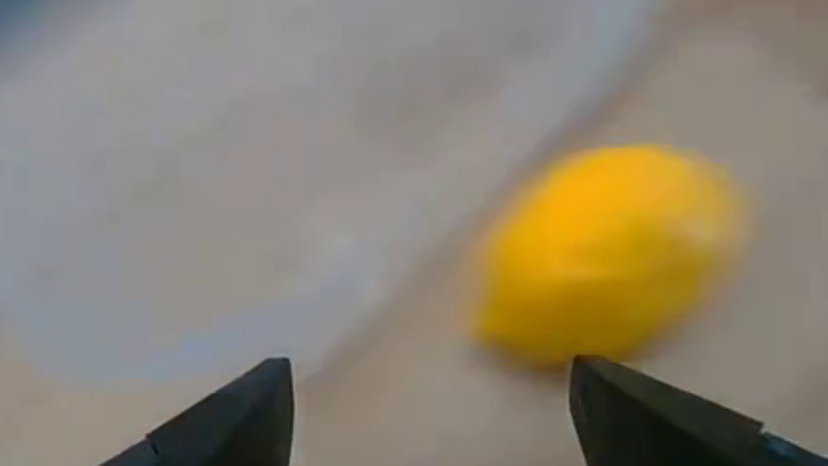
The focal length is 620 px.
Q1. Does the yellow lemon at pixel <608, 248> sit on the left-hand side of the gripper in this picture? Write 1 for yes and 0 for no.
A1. 0

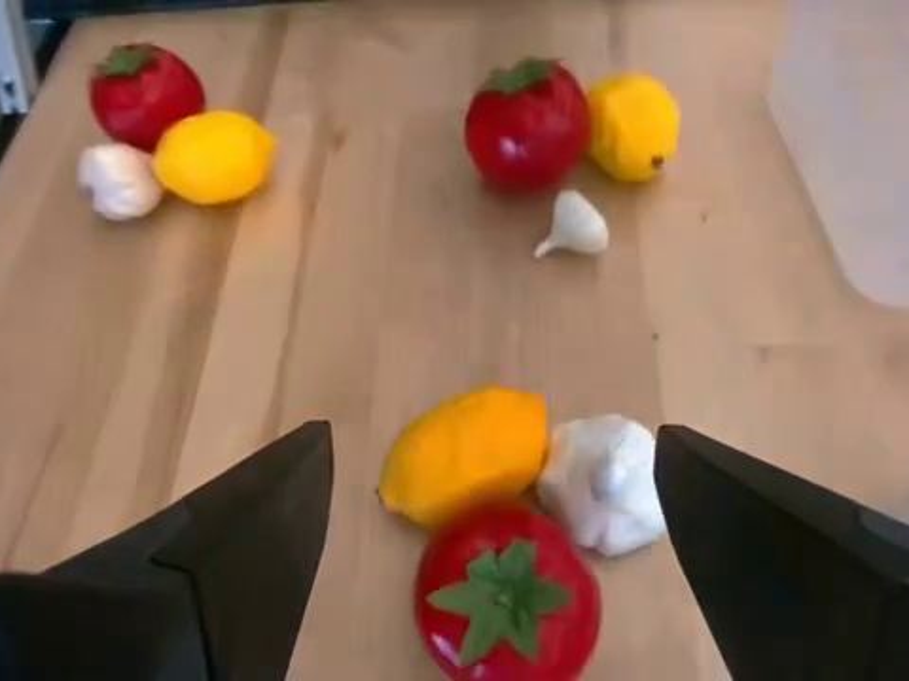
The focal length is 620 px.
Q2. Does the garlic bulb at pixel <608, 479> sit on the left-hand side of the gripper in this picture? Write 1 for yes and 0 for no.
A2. 0

